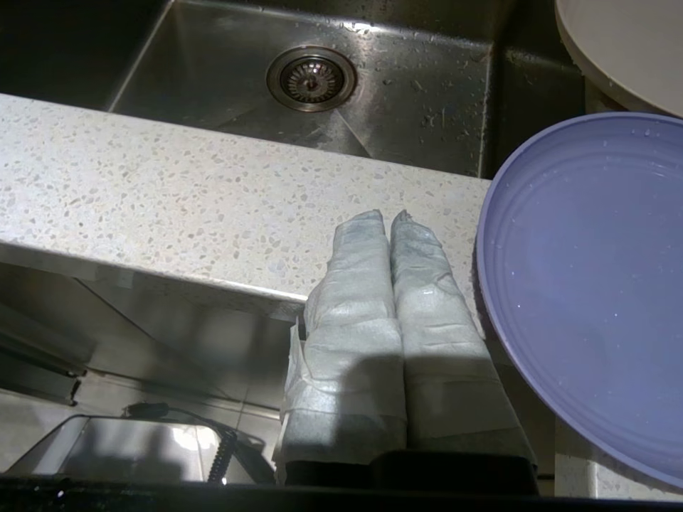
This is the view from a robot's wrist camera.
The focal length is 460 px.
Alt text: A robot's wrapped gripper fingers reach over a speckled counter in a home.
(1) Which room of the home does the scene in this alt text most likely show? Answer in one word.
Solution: Kitchen
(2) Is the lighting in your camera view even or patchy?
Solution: Patchy, with dark shadows
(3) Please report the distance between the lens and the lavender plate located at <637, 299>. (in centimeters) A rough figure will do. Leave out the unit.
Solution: 24
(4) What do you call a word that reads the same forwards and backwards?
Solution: A word that reads the same in both directions is called a palindrome.
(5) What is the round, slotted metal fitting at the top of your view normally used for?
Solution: Draining water and catching scraps
